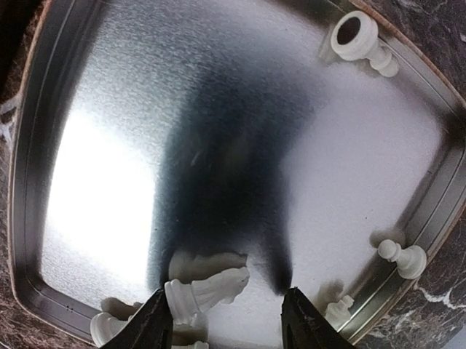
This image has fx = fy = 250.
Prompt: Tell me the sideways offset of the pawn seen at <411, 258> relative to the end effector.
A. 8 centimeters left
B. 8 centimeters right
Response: B. 8 centimeters right

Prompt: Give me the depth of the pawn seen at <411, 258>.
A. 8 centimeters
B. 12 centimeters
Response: A. 8 centimeters

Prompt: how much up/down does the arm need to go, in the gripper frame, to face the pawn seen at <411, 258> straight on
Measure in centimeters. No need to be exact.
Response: 2 centimeters up

